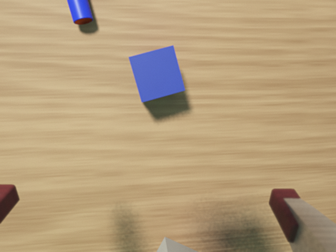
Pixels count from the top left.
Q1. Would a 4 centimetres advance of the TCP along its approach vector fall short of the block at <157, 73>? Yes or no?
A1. Yes.

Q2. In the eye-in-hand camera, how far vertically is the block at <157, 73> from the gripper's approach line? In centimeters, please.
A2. up: 2.5

